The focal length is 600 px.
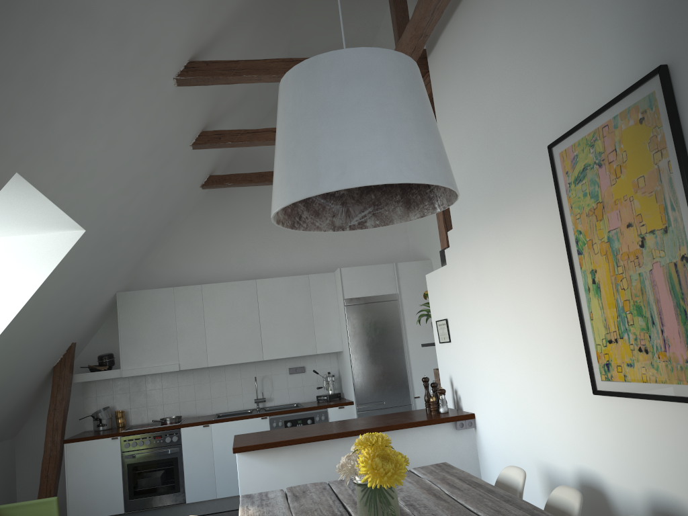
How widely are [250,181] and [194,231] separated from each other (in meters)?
0.94

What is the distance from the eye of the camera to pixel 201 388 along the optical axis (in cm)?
685

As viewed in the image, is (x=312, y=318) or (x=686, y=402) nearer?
(x=686, y=402)

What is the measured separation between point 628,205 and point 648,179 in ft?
0.50

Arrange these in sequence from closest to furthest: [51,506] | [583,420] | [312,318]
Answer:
[583,420]
[51,506]
[312,318]

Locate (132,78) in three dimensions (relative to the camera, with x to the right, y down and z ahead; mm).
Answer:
(-1304, -1109, 3676)

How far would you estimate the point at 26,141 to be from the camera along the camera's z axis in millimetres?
3066

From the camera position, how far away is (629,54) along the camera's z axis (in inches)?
90.4

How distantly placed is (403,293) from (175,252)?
8.96 ft

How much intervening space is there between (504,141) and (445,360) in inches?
77.4

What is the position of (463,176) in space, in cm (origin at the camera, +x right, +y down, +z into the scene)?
(80, -55, 402)

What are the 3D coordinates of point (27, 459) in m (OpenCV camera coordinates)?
(-3.42, 2.17, 6.44)

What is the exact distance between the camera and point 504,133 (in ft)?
11.1

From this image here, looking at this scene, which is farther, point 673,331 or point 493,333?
point 493,333

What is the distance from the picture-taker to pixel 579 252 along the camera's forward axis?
2695 millimetres

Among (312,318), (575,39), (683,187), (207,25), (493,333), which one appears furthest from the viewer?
(312,318)

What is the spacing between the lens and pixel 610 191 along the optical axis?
7.99 feet

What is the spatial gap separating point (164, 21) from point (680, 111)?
9.41ft

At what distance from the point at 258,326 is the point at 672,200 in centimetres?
509

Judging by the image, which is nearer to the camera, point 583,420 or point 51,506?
point 583,420

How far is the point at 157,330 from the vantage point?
254 inches

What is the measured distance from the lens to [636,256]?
232 cm

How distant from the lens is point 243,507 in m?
2.80
